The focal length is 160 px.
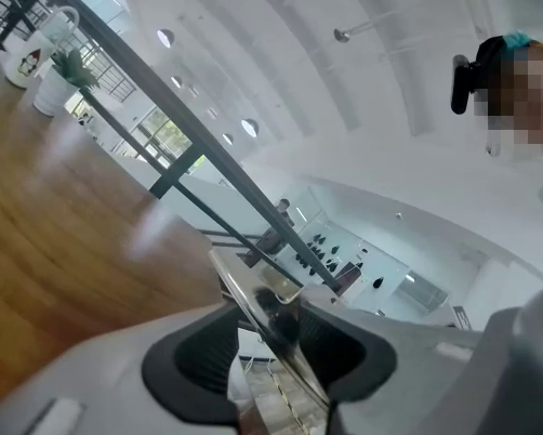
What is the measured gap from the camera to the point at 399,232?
296.0 centimetres

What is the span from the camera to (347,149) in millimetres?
2753

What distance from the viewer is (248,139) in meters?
5.801

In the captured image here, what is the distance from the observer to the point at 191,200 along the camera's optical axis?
2.117ft

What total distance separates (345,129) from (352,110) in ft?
1.532

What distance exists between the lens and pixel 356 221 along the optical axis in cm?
383.6

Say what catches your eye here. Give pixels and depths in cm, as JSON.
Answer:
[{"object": "clip", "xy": [272, 312], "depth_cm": 9.5}]

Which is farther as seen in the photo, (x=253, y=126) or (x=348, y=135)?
(x=253, y=126)

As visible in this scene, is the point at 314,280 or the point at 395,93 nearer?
the point at 395,93

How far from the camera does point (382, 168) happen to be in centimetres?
200.1

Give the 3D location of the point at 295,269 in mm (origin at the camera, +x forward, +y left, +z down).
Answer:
(3934, -610, 1308)

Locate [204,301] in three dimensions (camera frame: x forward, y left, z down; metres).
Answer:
(0.281, 0.128, 0.162)

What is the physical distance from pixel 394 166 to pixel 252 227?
7.431ft

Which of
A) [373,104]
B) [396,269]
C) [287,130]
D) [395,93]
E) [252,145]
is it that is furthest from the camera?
[252,145]

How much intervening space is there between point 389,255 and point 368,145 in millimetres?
2216

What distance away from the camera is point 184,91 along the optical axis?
4.311 m

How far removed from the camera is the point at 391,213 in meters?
3.073

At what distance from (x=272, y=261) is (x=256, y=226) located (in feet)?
5.480
